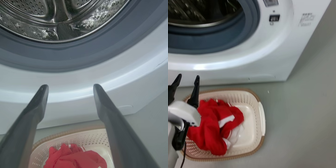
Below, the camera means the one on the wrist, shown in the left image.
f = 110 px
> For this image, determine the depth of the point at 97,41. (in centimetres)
23.3 cm
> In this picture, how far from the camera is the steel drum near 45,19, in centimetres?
48.3 cm
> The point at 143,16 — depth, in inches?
7.1 in
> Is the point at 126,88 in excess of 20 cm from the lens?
yes
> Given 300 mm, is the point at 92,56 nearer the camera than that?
yes
